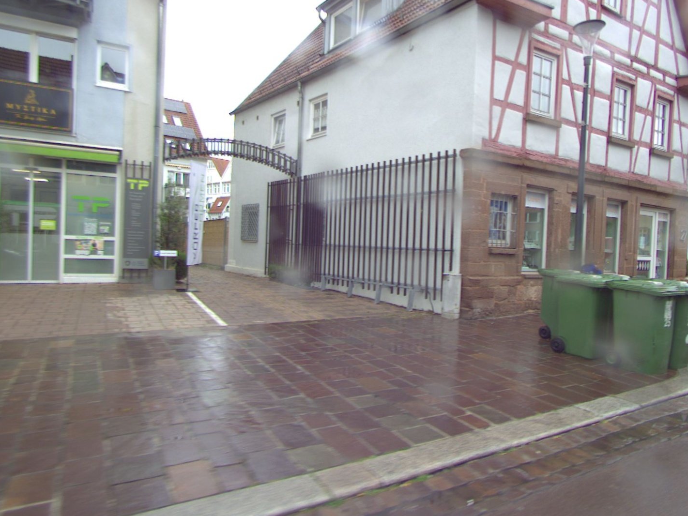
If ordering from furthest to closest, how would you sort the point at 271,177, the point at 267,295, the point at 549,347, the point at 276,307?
the point at 271,177 → the point at 267,295 → the point at 276,307 → the point at 549,347

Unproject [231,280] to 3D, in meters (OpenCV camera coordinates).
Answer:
(-2.97, 0.57, 12.61)

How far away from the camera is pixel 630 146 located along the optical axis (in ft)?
39.0

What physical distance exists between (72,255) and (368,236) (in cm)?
711

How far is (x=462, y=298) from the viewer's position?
899 cm

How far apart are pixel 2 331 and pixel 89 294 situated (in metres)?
3.17

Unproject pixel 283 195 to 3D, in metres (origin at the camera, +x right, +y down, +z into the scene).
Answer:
(-1.79, -1.77, 14.15)

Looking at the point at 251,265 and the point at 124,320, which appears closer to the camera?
the point at 124,320

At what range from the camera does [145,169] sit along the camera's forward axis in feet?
39.1

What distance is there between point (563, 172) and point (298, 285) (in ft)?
22.0

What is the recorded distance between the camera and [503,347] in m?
9.50

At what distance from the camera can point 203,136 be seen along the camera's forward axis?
41.5 ft

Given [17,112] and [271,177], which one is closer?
[17,112]

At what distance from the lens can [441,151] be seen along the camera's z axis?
30.6 ft

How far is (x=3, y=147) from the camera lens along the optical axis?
10.4 meters

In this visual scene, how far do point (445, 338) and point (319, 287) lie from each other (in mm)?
3937

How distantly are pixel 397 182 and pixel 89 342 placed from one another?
826cm

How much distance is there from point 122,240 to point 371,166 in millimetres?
6287

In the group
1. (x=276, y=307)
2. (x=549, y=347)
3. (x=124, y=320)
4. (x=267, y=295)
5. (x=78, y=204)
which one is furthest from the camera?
(x=78, y=204)

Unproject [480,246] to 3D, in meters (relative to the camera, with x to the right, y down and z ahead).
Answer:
(2.62, -0.22, 9.17)

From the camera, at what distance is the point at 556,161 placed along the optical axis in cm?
1024

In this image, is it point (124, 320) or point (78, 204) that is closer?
point (124, 320)

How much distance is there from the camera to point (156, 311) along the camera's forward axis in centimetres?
833
